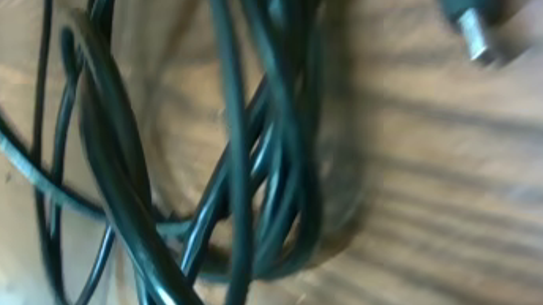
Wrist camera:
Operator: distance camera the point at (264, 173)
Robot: Around 11.3 centimeters.
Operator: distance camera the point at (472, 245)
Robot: Around 9.6 centimeters.
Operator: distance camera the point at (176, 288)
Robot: Around 7.6 centimeters.
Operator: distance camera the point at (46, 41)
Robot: Around 24.0 centimeters.
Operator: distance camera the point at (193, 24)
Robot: Around 15.1 centimeters.
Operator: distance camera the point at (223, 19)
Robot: Around 11.9 centimeters.
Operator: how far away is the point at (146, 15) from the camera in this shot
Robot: The depth is 16.9 centimeters.
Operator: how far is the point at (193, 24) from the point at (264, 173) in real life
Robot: ~6.0 centimeters
